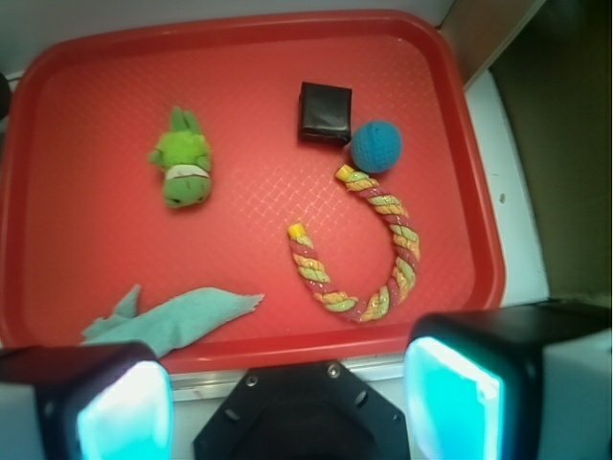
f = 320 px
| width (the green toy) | 4.3cm |
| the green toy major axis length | 6.6cm |
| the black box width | 4.3cm |
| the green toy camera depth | 24.3cm |
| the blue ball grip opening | 4.0cm |
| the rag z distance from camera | 23.3cm |
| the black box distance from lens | 25.7cm |
